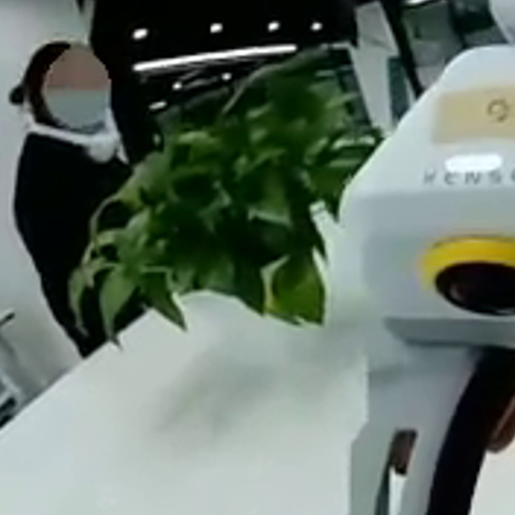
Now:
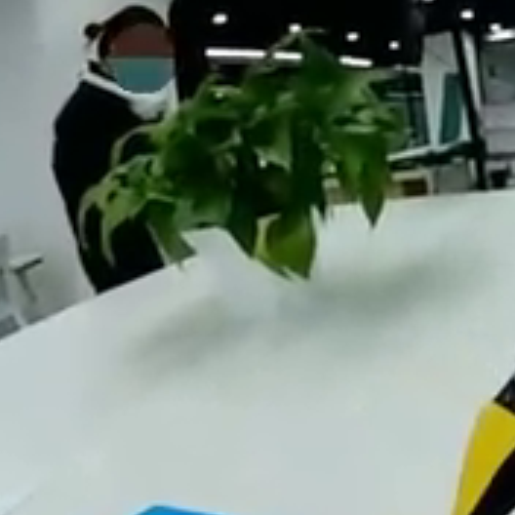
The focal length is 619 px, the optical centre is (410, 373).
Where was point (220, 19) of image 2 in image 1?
[141, 33]
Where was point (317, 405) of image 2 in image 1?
hidden
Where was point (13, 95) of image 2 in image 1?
out of view
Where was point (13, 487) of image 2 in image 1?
out of view
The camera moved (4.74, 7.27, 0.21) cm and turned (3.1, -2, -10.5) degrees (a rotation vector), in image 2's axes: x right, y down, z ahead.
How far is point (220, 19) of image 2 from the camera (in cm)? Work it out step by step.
Same point in image 1: (141, 33)
Lens distortion: too large to triangulate
Depth ≈ 426.8 cm
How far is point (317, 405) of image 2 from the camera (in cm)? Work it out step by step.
Same point in image 1: hidden, so can't triangulate
Depth ≈ 48.8 cm
